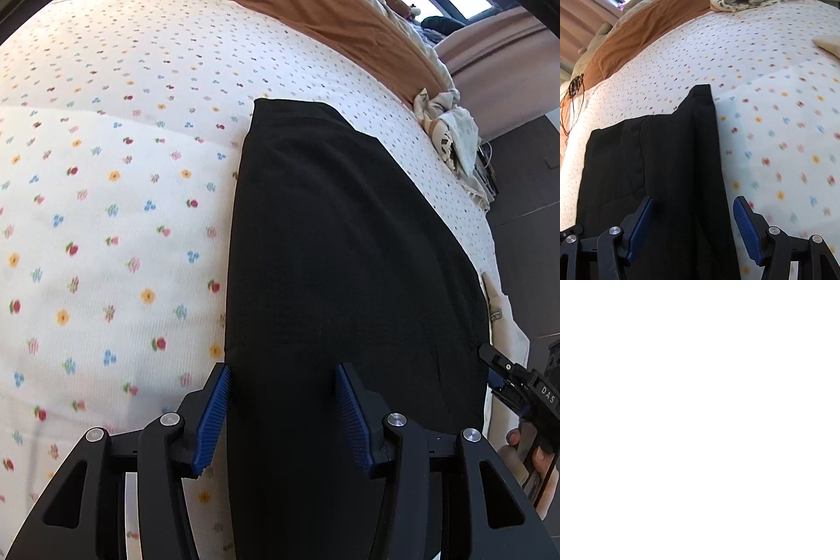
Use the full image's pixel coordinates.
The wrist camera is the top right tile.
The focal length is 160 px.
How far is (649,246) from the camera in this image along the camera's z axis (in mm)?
103

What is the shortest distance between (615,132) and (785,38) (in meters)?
0.327

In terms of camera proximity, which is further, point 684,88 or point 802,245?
point 684,88

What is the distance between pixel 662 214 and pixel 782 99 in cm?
17.3

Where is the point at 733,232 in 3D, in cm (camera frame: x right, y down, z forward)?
(3.2, 8.4, 12.5)

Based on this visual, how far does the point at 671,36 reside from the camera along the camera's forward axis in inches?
18.31

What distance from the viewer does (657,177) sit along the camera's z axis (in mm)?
128

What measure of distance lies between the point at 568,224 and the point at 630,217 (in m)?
0.450

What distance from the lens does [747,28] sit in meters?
0.278

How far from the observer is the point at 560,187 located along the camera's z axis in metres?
0.453

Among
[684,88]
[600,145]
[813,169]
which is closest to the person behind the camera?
[813,169]

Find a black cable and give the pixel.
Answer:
[571, 98]

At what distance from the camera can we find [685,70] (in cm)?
30.5

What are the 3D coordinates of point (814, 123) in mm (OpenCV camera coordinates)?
(117, -21, 131)

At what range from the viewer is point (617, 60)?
24.22 inches

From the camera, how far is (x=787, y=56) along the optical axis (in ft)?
0.626

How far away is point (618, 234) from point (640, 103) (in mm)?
319

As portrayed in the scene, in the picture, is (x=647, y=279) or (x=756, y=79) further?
(x=756, y=79)

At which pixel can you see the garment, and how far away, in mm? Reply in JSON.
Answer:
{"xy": [664, 162], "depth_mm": 134}
